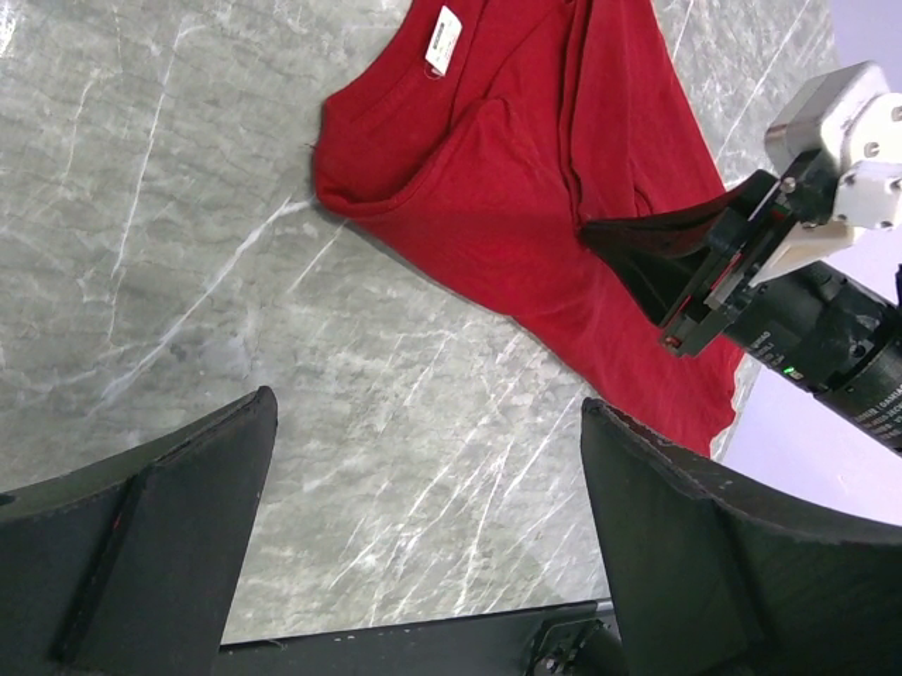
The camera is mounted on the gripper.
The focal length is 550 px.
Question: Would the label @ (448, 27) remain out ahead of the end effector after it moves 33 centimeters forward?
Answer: no

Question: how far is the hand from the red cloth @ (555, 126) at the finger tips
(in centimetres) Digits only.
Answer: 24.6

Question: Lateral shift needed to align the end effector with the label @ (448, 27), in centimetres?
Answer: right 0.3

